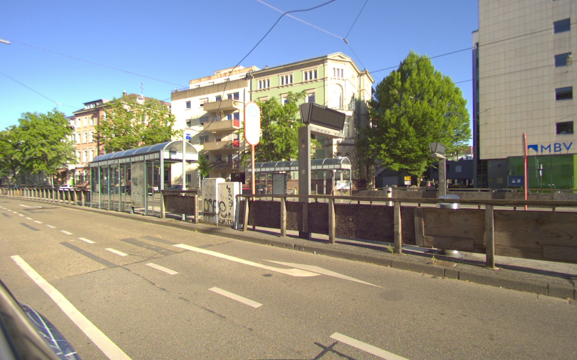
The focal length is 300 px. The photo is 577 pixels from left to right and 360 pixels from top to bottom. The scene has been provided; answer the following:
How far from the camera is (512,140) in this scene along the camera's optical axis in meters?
31.8

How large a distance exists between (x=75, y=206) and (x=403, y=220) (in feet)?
66.6

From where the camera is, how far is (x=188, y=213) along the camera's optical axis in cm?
1013

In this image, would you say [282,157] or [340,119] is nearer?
[340,119]

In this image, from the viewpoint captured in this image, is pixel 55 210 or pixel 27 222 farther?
pixel 55 210

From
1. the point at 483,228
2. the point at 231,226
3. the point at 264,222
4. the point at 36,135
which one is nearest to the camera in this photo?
the point at 483,228

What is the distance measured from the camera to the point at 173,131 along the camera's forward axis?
4460 centimetres

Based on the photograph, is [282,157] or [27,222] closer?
[27,222]

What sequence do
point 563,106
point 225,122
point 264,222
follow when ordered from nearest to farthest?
point 264,222 → point 563,106 → point 225,122

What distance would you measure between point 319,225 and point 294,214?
29.1 inches

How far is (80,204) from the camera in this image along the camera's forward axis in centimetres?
2069

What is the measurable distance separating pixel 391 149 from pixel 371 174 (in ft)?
38.6

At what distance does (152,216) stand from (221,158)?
3342 centimetres

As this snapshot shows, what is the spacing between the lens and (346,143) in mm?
34852

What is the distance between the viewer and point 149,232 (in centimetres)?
908

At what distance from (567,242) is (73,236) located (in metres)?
10.9

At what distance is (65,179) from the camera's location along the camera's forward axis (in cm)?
6321

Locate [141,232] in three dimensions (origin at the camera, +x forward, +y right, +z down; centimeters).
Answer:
(914, -436, 158)

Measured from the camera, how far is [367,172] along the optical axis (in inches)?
1604

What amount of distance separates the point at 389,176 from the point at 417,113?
23.4 meters

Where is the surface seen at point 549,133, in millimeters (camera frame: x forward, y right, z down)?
(29917, 26527, -4461)

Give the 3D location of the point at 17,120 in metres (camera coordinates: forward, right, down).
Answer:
(53.47, -47.45, -10.11)

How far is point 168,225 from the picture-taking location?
10089 millimetres
